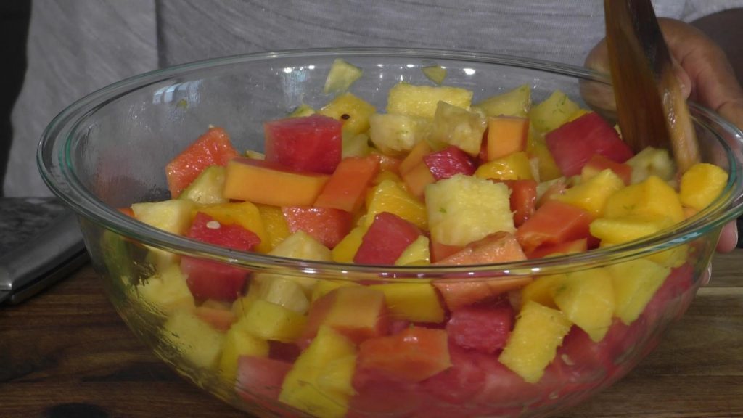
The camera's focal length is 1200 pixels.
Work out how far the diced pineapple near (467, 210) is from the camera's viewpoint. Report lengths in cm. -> Maybe 44.1 centimetres.
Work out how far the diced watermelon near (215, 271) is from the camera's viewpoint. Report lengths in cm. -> Maybe 39.4 centimetres.
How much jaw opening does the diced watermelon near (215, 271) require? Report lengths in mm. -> Looks like 25 millimetres.
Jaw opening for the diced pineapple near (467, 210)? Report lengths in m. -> Around 0.030 metres across.
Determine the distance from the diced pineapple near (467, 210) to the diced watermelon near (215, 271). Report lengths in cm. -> That's roughly 10.0 centimetres.
